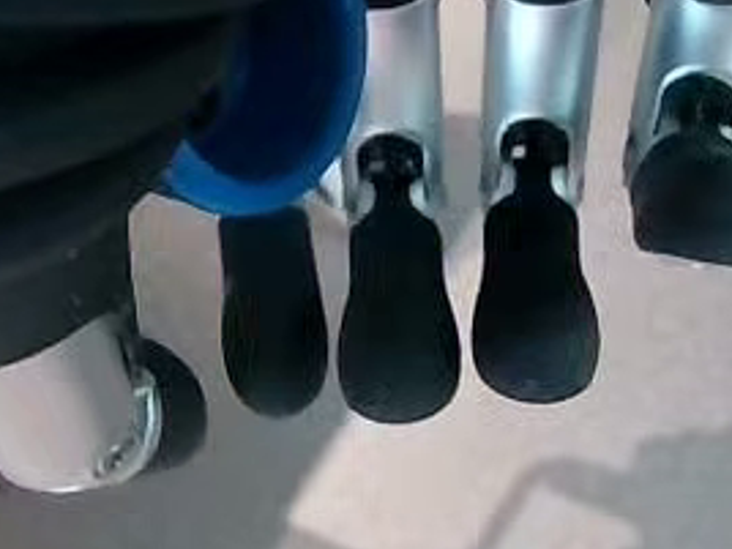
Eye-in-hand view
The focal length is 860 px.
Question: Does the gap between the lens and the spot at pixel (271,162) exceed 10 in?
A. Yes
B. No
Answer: B

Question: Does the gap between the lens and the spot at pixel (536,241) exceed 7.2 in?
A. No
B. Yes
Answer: A

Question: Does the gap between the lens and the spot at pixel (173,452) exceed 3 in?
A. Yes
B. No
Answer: A

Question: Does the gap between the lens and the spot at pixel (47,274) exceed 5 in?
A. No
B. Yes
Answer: A

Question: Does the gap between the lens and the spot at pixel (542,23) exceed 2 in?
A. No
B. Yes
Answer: B

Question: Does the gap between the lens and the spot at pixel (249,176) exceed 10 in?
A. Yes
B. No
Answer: B

